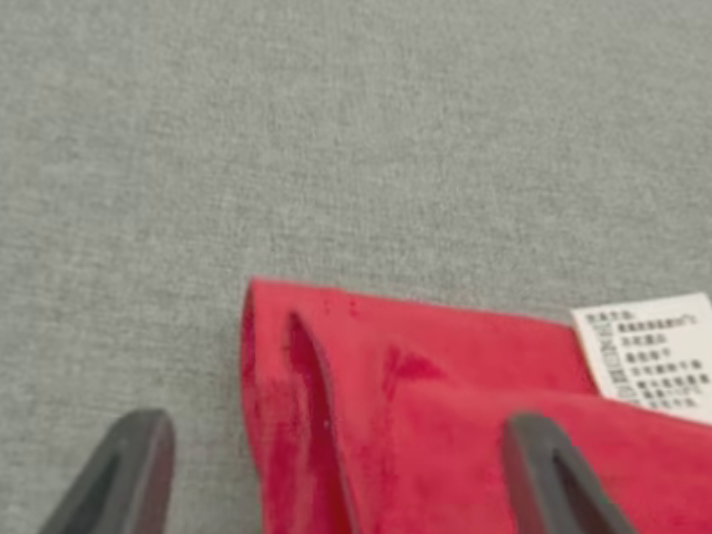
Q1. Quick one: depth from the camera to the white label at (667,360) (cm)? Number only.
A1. 15.5

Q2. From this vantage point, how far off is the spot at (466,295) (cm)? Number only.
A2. 18.7

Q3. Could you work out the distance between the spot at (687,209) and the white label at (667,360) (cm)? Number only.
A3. 8.1

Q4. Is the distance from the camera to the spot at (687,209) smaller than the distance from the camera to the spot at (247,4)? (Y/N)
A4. Y.

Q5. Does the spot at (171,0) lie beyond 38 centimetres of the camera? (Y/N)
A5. N.

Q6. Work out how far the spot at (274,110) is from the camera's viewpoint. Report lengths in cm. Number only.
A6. 22.5

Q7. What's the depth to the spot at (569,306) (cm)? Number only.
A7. 19.0

